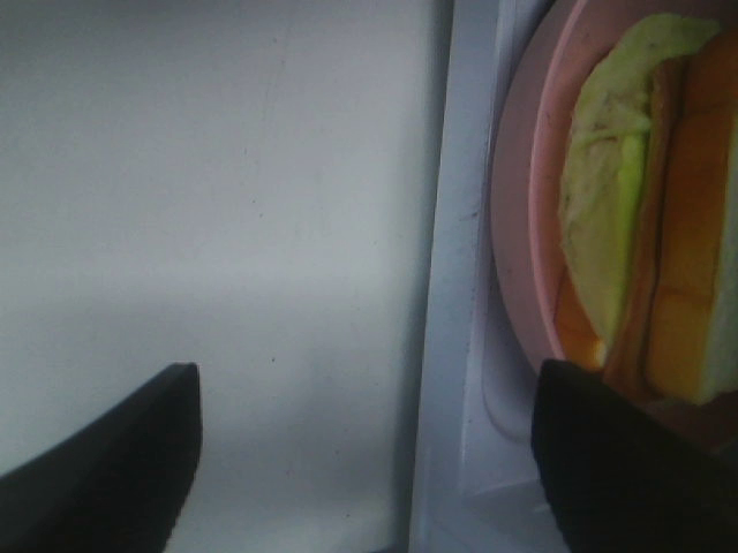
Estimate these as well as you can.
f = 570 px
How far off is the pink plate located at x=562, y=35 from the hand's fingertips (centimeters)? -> 13.0
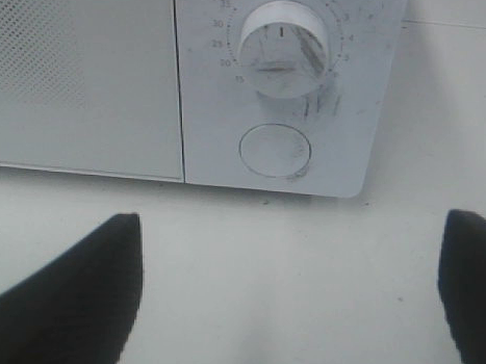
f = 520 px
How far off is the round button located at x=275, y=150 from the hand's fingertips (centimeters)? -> 13.8
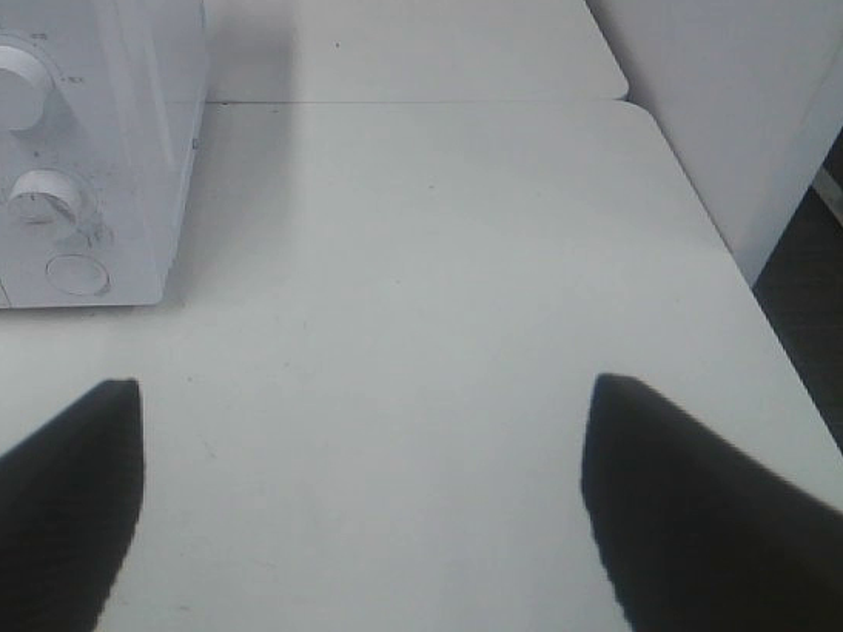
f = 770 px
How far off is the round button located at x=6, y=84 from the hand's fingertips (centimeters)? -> 30.1
